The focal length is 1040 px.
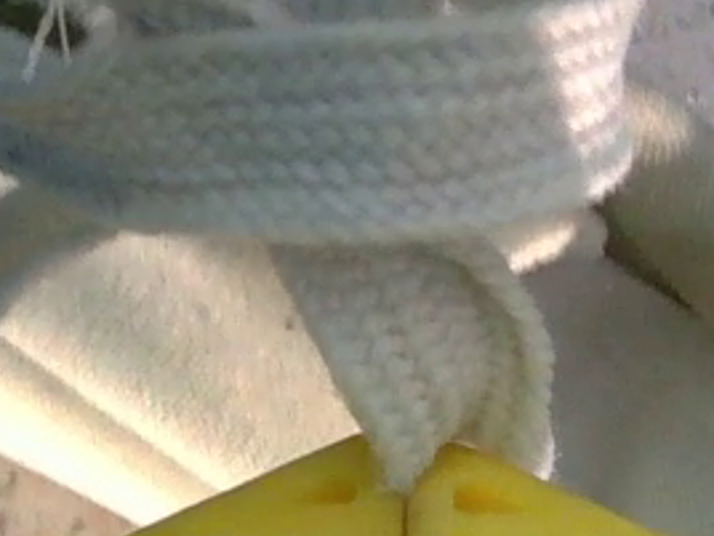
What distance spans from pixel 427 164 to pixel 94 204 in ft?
0.083

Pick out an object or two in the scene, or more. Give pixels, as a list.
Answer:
- laces (313,110)

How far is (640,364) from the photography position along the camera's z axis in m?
0.183

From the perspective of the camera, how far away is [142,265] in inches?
5.14

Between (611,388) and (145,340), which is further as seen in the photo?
(611,388)

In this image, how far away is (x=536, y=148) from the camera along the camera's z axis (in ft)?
0.236

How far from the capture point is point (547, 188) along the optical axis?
7.3 centimetres

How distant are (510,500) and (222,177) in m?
0.033

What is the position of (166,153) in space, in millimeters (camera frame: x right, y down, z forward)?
(-13, -8, 73)

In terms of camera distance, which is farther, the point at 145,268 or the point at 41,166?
the point at 145,268

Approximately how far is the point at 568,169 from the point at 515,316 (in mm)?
16

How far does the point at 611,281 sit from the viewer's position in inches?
7.50

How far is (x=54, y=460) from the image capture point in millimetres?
151

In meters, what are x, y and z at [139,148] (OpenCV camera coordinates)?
(-0.015, -0.009, 0.074)

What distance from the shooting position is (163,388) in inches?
5.27

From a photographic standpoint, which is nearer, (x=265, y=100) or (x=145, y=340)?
(x=265, y=100)

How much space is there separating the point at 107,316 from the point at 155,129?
62mm

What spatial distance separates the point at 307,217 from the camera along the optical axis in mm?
72
